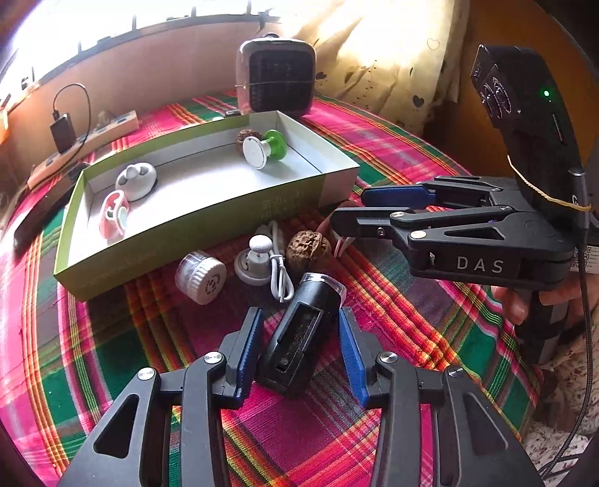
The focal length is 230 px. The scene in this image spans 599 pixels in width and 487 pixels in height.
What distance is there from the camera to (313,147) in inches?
8.38

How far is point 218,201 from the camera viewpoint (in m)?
0.13

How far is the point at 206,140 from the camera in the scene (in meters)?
0.22

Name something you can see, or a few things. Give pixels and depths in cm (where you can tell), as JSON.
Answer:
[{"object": "green-and-white spool", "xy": [264, 149], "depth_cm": 19.4}, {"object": "walnut", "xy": [308, 248], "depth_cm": 13.3}, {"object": "white cable", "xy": [281, 273]}, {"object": "white cap", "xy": [201, 277], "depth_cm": 10.9}, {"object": "white earbud case", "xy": [136, 181], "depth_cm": 16.5}, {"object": "shallow green box", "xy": [180, 228], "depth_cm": 12.2}]

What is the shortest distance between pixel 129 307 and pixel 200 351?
2.32 inches

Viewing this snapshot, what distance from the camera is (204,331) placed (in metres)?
0.12

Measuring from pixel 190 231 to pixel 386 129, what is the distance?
15.13 inches

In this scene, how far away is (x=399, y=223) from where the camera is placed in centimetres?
10.5

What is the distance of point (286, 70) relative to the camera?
24.4cm

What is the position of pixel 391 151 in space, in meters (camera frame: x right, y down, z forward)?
(0.130, -0.146, 0.286)

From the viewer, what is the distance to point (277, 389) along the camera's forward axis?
9.1 cm

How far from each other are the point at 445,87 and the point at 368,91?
38.1cm

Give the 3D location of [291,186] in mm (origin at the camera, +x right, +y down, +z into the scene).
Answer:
(-6, -45, 148)

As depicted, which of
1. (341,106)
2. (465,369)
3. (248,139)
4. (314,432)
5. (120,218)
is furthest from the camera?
(341,106)

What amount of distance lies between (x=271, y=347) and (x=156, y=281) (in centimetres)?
9.0

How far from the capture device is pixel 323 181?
161 millimetres

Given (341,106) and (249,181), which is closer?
(249,181)

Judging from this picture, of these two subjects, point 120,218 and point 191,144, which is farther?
point 191,144
